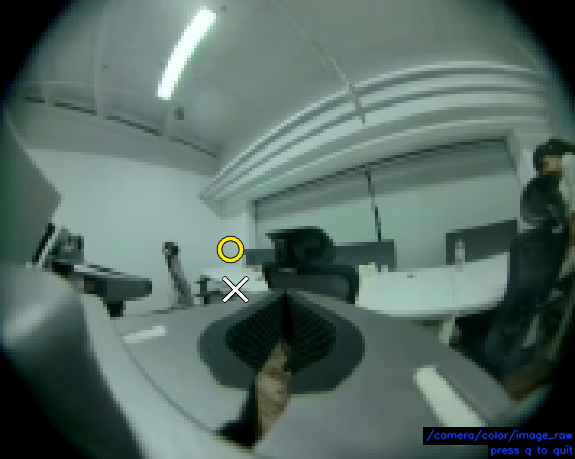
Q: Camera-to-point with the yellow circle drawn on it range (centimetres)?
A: about 233.9 cm
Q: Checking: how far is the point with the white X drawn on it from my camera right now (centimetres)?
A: about 109.2 cm
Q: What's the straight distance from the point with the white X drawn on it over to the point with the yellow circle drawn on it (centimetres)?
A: about 137.9 cm
